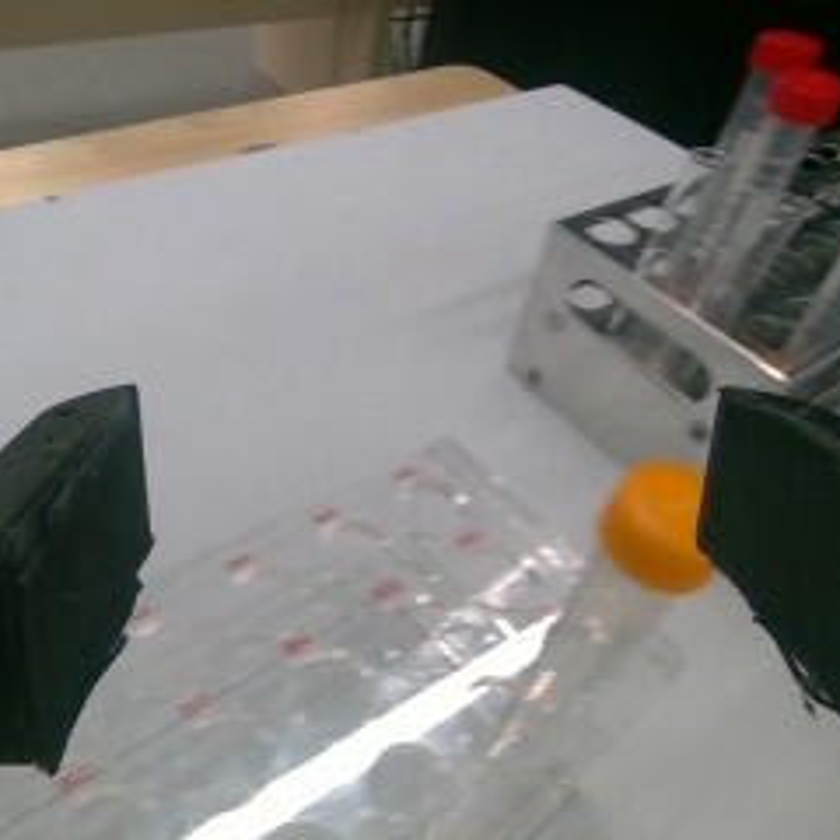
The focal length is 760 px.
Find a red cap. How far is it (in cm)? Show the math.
Location: (806, 96)
Edges: (800, 124), (815, 66)
Apparent size = sqrt((815 - 800)^2 + (124 - 66)^2) = 60 px
True size ≈ 2.1 cm
Distance = focal length * true size / apparent size = 760 * 2.1 / 60 = 26.6 cm
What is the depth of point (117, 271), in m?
0.36
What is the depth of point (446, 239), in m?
0.41
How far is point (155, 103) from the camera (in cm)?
207.0
